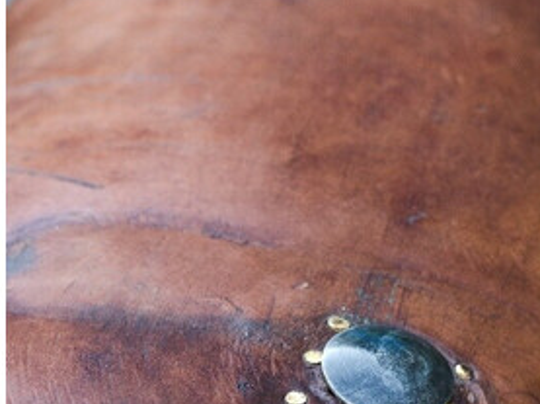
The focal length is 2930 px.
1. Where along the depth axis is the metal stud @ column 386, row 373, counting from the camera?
Approx. 47.2cm
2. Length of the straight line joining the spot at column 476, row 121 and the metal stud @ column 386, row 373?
Approx. 6.1cm
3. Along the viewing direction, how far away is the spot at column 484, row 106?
Approx. 51.8cm
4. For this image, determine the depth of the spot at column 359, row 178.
Approx. 50.1cm
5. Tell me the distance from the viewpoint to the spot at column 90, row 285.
Approx. 48.6cm
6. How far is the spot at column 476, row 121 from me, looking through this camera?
Approx. 51.5cm
